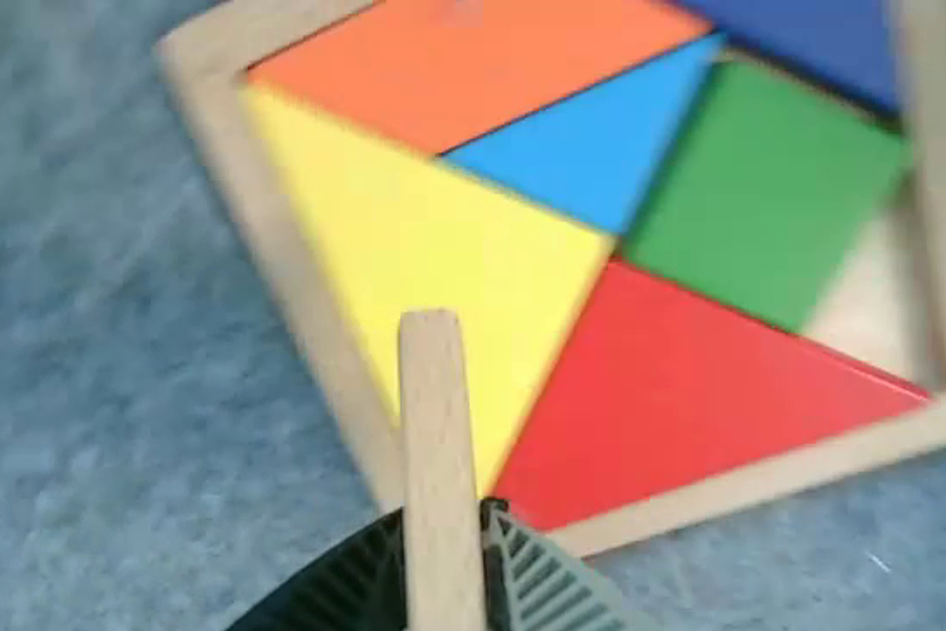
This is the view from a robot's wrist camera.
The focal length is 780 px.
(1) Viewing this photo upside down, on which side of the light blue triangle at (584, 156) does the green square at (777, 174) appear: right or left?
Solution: Left.
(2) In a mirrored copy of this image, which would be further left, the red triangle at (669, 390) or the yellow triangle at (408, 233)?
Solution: The red triangle.
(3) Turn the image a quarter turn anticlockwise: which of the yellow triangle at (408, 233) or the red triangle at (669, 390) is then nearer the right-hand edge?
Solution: The red triangle.
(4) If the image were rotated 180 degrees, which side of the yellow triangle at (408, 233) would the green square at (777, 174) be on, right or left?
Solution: Left.
